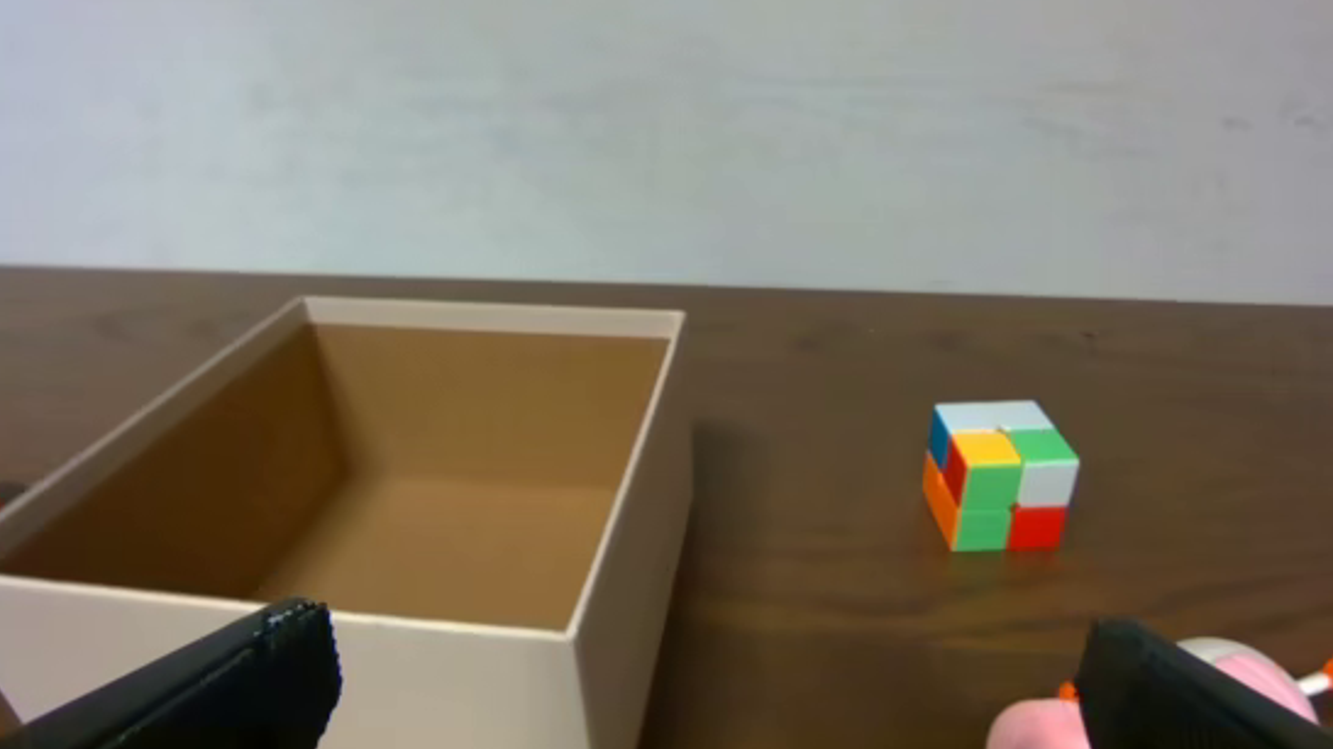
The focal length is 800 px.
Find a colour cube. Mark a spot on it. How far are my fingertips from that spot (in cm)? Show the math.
Where the fingertips would meet: pixel (699, 673), depth ≈ 9.5 cm
Colour cube: pixel (997, 457), depth ≈ 33.5 cm
Ahead = object depth − fingertip depth = 33.5 − 9.5 = 24.0 cm
Right of the fingertips ≈ 12.6 cm
Down from the fingertips ≈ -0.3 cm
Straight-line distance = √(ahead² + right² + down²) = √(24.0² + 12.6² + (-0.3)²) = 27.1 cm
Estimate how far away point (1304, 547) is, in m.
0.351
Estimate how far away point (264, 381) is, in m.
0.339
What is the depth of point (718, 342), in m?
0.534
